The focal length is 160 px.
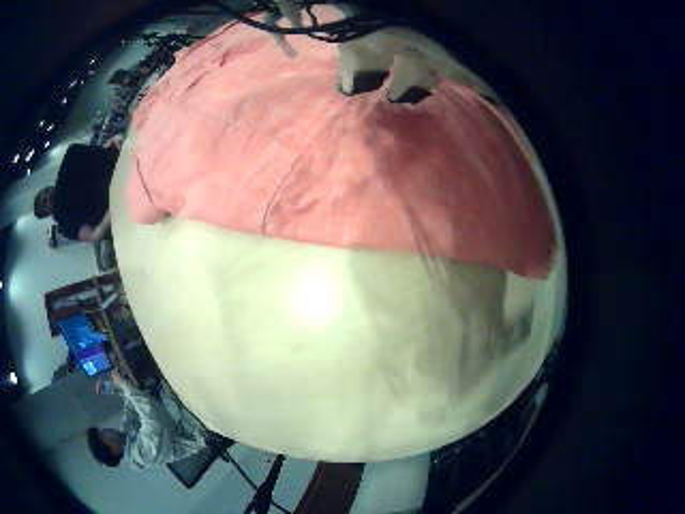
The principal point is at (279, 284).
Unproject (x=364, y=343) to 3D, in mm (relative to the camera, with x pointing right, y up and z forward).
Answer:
(49, -34, 83)

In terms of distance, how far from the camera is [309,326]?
0.096m

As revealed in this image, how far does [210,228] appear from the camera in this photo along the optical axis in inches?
4.43

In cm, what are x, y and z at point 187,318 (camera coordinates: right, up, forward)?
(-10.1, -3.6, 15.9)

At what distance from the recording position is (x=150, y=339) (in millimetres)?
261

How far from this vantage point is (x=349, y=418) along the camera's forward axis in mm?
99

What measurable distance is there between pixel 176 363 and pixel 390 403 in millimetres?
286

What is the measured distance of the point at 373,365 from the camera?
0.083 meters

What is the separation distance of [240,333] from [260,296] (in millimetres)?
40

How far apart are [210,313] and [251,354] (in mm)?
51

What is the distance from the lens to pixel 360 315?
0.080 metres

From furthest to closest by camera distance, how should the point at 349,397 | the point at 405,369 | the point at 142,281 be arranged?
the point at 142,281 > the point at 349,397 > the point at 405,369

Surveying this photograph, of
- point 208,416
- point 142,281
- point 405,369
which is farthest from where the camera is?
point 208,416

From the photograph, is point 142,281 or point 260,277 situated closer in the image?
point 260,277

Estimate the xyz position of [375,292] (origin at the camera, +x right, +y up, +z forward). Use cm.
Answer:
(4.9, -0.4, 7.4)

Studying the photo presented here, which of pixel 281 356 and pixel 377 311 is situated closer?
pixel 377 311

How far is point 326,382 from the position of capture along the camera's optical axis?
0.100m

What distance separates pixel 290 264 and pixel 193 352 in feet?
0.552

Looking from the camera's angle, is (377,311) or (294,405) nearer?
(377,311)

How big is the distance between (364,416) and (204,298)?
0.168m

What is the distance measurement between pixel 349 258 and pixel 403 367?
0.074 metres

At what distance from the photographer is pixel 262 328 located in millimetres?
113

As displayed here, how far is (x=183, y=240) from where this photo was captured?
13.2cm
